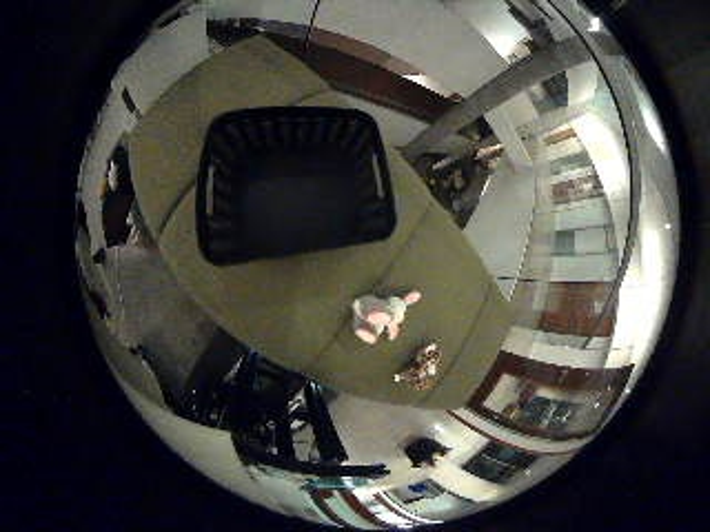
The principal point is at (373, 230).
Prompt: Tell me the distance between the camera and the pink plush toy at (384, 318). In meters, please. Answer in a sentence.
Response: Along the camera's viewing axis, the pink plush toy at (384, 318) is 0.352 metres out.

Prompt: between point (522, 236) and the small brown toy at (418, 366) which is further from camera
Answer in a sentence.
Response: As for point (522, 236) and the small brown toy at (418, 366), the farther away is point (522, 236).

Prompt: Need the farther of point (500, 253) and point (342, 278) from the camera. Answer in a sentence.
Response: Between point (500, 253) and point (342, 278), the one lying at greater depth is point (500, 253).

Prompt: Checking: how far is point (462, 198) from my camera right now? In meters, please. Tell me briefly.
Response: The picture puts point (462, 198) at a depth of 5.196 metres.

Prompt: Quick one: point (345, 169) or point (242, 240), which is farther out from the camera? Answer in a sentence.
Response: Comparing point (242, 240) with point (345, 169), the object at greater depth is point (345, 169).

Prompt: I'd like the distance from the camera to point (291, 304). In meters, please. Tell me briefly.
Response: The distance between the lens and point (291, 304) is 0.363 metres.

